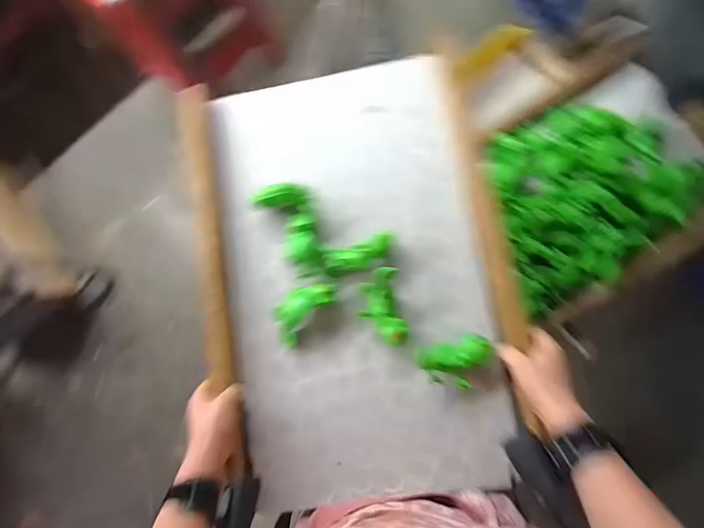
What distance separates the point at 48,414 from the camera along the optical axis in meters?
1.286

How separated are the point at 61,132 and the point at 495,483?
5.510 feet

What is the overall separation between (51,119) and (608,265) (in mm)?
1729

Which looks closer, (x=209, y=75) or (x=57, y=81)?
(x=209, y=75)

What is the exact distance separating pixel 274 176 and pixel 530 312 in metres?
0.547

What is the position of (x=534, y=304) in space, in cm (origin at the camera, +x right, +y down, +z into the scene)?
(35.3, 7.8, 75.3)

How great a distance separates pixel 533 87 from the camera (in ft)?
2.996

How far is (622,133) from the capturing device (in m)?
0.774

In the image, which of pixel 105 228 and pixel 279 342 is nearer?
pixel 279 342

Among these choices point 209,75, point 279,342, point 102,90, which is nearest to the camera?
point 279,342

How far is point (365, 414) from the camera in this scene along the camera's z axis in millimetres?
504

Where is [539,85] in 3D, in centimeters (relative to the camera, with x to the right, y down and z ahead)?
(43.2, -41.3, 90.5)

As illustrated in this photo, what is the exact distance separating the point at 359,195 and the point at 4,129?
1.299 meters

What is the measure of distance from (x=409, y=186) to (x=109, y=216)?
3.600 feet

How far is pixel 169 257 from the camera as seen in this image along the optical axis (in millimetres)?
1372

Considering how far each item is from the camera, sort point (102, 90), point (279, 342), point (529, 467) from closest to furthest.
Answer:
point (529, 467)
point (279, 342)
point (102, 90)

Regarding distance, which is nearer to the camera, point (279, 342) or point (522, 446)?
point (522, 446)

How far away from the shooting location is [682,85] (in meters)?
0.794

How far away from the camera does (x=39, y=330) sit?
3.937 feet

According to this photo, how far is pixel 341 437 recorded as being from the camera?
19.46 inches

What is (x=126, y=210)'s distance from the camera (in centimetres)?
127.1

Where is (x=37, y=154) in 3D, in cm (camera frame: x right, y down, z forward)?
(-104.1, -36.2, 126.9)

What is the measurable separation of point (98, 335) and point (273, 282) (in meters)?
1.079
